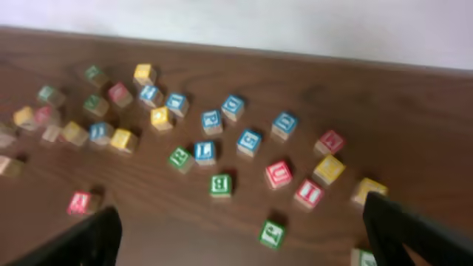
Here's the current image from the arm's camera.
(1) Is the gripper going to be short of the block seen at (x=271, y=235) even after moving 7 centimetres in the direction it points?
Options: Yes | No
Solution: Yes
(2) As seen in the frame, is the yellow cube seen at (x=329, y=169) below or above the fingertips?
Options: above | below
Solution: above
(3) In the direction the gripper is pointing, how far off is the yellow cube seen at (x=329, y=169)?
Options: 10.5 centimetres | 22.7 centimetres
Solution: 22.7 centimetres
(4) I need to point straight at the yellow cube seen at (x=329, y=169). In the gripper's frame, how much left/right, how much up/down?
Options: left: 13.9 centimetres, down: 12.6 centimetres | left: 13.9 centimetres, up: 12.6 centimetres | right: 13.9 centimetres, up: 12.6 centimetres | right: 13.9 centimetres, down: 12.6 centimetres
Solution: right: 13.9 centimetres, down: 12.6 centimetres
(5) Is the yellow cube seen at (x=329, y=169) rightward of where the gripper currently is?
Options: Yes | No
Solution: Yes
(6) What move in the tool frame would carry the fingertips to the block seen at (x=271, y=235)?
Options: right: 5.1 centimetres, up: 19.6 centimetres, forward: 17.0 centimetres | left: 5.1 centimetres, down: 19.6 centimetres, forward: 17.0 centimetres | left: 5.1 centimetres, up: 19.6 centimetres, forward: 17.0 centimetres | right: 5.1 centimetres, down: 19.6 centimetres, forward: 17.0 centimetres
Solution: right: 5.1 centimetres, down: 19.6 centimetres, forward: 17.0 centimetres
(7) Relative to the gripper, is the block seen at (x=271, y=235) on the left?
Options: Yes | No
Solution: No
